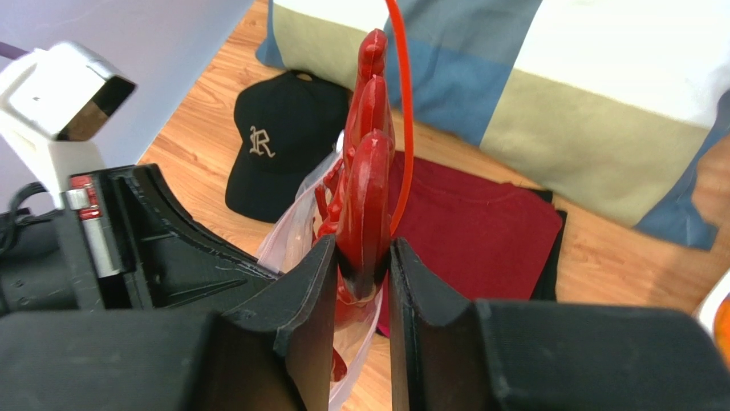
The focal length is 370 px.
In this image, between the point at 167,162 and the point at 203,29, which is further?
the point at 203,29

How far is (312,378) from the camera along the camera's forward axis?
0.087 m

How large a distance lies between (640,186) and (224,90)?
65.9 centimetres

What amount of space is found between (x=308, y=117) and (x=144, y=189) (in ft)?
1.164

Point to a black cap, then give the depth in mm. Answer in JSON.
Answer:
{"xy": [274, 154], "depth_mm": 527}

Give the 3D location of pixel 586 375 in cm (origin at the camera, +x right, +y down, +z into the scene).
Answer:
(1.9, 1.4, 3.0)

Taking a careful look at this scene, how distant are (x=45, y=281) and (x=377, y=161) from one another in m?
0.177

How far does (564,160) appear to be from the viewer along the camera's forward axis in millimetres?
413

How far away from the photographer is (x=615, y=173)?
0.389 meters

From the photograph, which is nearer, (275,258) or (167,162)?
(275,258)

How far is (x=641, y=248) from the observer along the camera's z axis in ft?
1.395

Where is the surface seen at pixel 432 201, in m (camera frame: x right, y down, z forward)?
(0.091, -0.004, 0.466)

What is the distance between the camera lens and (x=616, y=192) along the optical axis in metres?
0.403

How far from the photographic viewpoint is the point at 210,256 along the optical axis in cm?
20.8

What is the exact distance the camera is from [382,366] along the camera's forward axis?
0.451m

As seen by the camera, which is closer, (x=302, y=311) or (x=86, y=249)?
(x=302, y=311)

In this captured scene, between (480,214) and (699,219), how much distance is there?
239 mm

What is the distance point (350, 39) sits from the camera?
48.2 cm
